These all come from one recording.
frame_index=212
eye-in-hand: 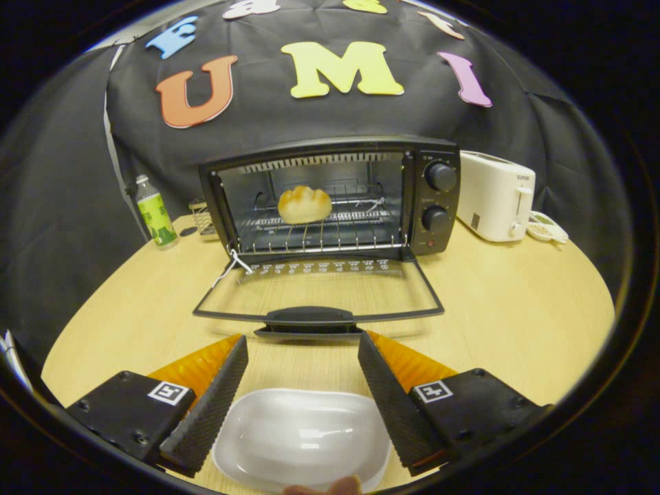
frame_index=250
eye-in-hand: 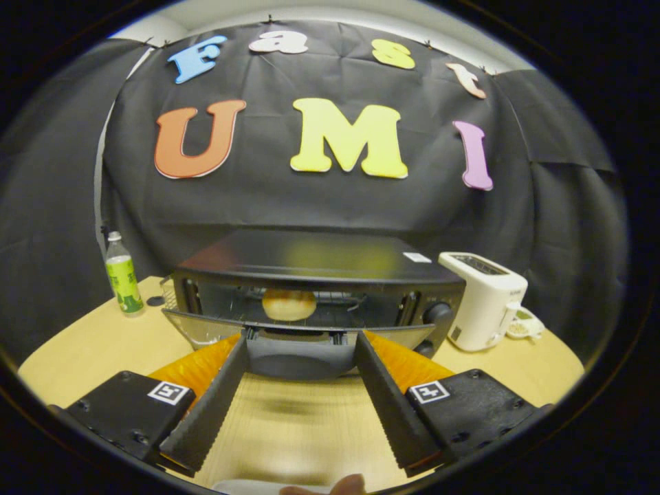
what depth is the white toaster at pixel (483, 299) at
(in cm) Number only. 29.6
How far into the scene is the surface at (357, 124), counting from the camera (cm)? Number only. 59.8
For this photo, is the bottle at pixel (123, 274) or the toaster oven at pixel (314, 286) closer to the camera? toaster oven
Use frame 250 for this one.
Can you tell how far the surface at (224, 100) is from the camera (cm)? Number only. 51.4
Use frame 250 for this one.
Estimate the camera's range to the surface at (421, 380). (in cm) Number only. 7.9
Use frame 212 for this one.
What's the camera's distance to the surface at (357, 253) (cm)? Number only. 31.2
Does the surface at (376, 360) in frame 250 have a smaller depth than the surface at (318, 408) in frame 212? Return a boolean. True
